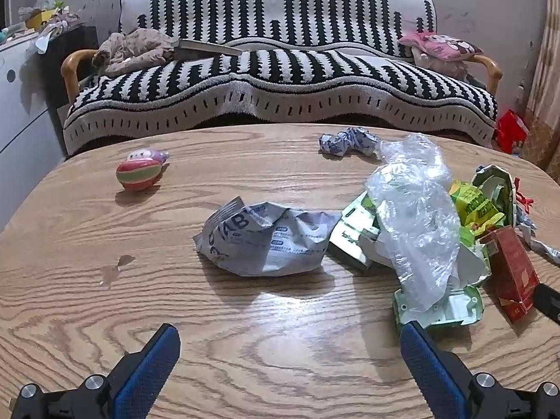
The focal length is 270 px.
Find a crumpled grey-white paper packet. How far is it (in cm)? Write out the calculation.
Pixel: (268, 241)
Endpoints: (201, 231), (326, 249)
Size in the image = √((326 - 201)² + (249 - 231)²) = 126 px
True size ≈ 10.2 cm
Distance = focal length · true size / size in the image = 270 · 10.2 / 126 = 21.9 cm
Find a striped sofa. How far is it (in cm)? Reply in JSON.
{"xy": [286, 73], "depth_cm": 67.3}
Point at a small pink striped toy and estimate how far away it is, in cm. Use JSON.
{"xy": [140, 172], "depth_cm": 28.1}
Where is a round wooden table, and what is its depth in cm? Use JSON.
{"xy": [242, 360], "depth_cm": 18.1}
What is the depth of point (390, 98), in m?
0.716
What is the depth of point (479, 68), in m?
0.782
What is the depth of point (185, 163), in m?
0.345
